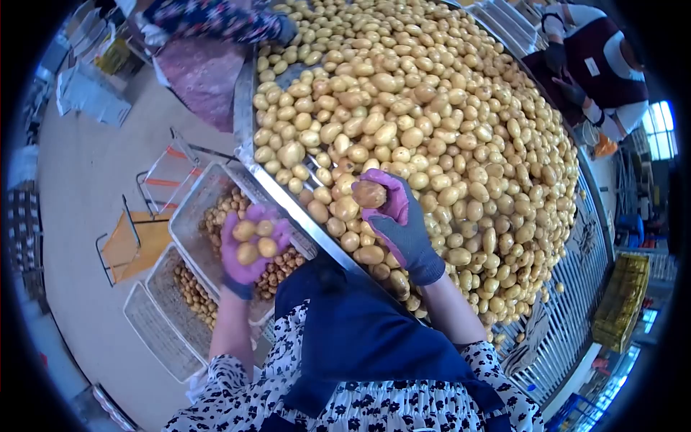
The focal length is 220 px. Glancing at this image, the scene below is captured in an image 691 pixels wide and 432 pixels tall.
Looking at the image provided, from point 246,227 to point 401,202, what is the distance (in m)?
0.253

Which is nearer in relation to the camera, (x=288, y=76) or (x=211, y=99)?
(x=211, y=99)

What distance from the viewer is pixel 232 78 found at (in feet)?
1.499

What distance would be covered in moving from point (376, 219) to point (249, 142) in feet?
1.177

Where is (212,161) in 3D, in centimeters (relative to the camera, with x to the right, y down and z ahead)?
(-48.3, -17.6, 68.6)

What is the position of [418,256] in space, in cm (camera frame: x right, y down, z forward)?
(9.6, 6.0, 27.8)

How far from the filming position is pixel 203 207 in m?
0.825

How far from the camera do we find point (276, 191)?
45.8cm

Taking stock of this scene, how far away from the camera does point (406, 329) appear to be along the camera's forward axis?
0.785 ft

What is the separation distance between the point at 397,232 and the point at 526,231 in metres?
0.346

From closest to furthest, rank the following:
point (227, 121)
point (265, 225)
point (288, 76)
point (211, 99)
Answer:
point (265, 225)
point (211, 99)
point (288, 76)
point (227, 121)

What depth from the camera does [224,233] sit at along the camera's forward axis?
1.126 feet

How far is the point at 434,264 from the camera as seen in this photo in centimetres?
28.4

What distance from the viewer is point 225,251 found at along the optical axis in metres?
0.340

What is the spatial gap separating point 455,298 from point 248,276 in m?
0.353

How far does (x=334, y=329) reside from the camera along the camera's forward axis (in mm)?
214

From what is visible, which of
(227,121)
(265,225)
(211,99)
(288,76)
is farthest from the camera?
(227,121)

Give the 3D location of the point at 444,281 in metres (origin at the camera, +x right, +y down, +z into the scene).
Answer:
(0.141, 0.102, 0.284)

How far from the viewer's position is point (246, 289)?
0.369m

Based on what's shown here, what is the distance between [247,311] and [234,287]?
54mm

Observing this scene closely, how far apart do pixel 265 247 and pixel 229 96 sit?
0.432 m
